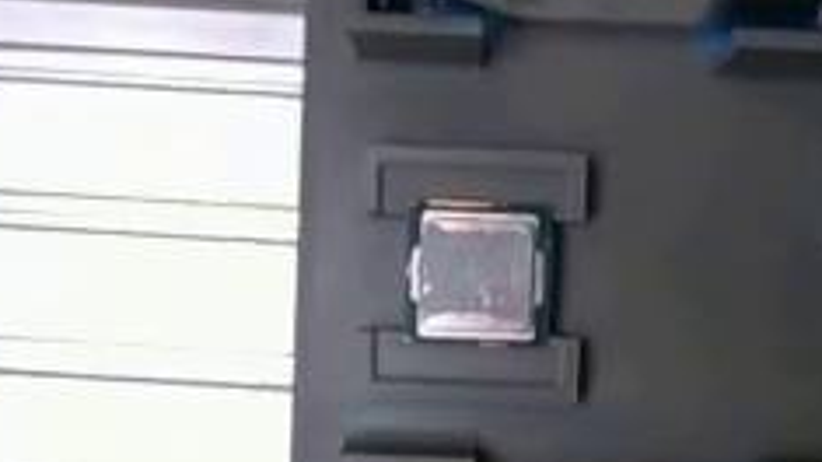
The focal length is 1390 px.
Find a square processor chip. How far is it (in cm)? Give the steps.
Pixel: (480, 257)
Edge pixels: (407, 270), (547, 277)
Apparent size = √((547 - 407)² + (277 - 270)²) = 140 px
Actual size ≈ 3.6 cm
Depth = focal length × actual size / apparent size = 1390 × 3.6 / 140 = 35.7 cm
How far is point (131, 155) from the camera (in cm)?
36.9
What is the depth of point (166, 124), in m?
0.369
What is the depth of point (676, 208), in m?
0.363
